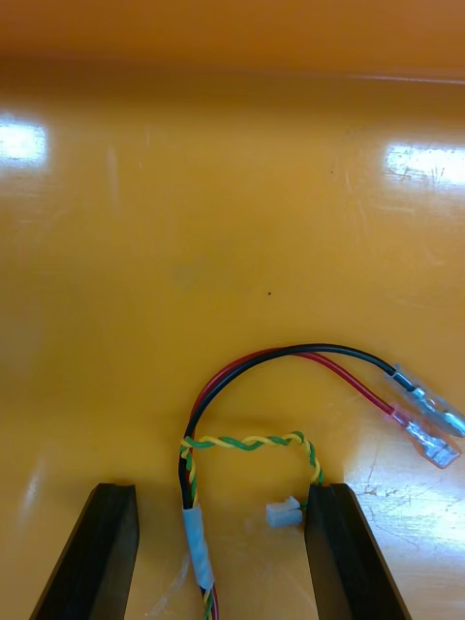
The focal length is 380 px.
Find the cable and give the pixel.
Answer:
(288,352)

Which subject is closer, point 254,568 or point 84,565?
point 84,565

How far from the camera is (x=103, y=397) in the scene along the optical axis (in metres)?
0.10

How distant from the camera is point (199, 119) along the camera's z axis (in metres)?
0.08

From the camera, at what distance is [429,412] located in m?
0.10

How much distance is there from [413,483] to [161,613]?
0.08 metres

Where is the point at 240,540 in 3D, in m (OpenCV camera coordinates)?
(0.005, 0.064, 0.106)

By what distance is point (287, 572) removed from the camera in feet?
0.35

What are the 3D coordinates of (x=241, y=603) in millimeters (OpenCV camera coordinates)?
(5, 86, 110)

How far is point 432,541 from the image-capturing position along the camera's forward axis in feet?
0.35

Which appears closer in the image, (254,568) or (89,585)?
(89,585)

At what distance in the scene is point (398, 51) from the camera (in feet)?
0.25

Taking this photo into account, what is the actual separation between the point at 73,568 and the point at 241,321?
6.4cm

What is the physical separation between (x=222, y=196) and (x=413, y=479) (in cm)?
8.9

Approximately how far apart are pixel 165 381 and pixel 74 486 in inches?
1.58

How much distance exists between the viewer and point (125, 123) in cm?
8.3

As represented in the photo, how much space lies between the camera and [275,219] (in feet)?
0.29

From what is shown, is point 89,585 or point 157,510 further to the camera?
point 157,510
